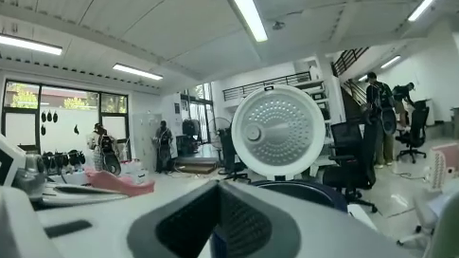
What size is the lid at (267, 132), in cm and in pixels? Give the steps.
Real size ≈ 27.4 cm
Edges: (231, 132), (325, 132)
Size in the image = 325 - 231 = 94 px
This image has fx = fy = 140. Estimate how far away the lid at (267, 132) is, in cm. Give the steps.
Depth = focal length × real size / size in the image = 140 × 27.4 / 94 = 40.8 cm
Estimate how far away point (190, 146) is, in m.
5.21
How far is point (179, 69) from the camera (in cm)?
363.9
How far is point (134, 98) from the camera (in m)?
4.30
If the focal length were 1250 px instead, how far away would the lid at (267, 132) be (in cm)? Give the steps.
Depth = focal length × real size / size in the image = 1250 × 27.4 / 94 = 364.4 cm
